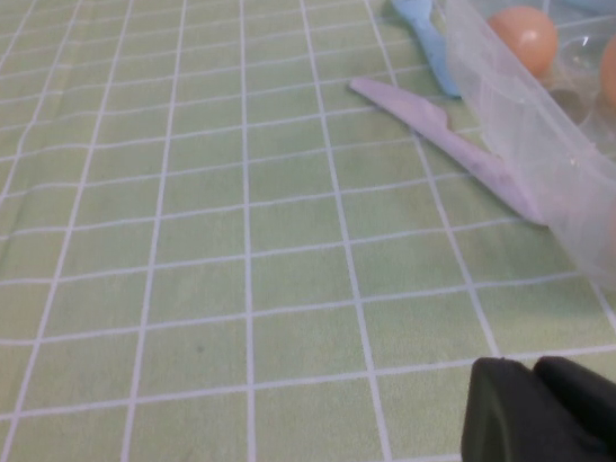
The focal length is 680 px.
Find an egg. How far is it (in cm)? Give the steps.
Pixel: (526, 29)
Edges: (507, 8), (552, 60)
Apparent size = sqrt((552 - 507)^2 + (60 - 8)^2) = 69 px
True size ≈ 3.8 cm
Depth = focal length * true size / apparent size = 680 * 3.8 / 69 = 37.4 cm
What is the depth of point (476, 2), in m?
0.399
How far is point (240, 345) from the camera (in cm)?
29.1
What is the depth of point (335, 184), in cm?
36.4
